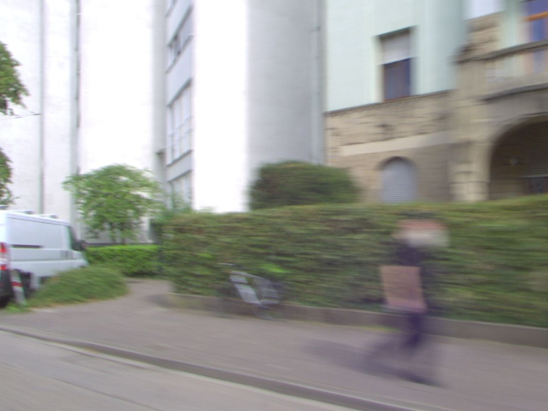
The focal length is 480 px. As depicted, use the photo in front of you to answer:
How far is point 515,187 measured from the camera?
35.9ft

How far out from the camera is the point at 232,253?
9717 mm

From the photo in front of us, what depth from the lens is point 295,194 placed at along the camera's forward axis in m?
9.93

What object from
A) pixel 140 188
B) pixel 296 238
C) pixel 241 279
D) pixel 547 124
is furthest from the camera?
pixel 140 188

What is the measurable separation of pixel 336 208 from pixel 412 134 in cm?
634

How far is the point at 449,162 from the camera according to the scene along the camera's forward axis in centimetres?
1263

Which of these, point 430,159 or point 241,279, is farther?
point 430,159

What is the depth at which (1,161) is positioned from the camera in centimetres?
2147

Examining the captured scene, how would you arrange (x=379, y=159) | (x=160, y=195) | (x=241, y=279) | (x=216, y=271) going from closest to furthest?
(x=241, y=279)
(x=216, y=271)
(x=379, y=159)
(x=160, y=195)

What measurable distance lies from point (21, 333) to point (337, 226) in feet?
19.0

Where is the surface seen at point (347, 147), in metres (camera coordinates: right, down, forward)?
(2.33, -1.75, 14.88)

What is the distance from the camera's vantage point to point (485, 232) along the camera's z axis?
625 cm

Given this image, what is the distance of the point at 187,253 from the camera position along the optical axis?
10.4m

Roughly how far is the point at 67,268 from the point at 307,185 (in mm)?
8246

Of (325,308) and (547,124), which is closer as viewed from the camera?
(325,308)

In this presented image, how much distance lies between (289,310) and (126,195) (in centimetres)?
1502

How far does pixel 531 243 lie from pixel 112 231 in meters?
22.6

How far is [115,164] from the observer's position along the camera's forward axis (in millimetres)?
25650

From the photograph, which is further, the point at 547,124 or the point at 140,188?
the point at 140,188

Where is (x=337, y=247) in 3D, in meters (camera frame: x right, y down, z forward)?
(1.07, 0.67, 7.87)

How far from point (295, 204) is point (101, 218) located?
13.5 meters

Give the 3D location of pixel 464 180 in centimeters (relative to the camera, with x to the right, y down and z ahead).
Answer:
(434, -55, 1040)

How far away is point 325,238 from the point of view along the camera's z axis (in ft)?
26.6
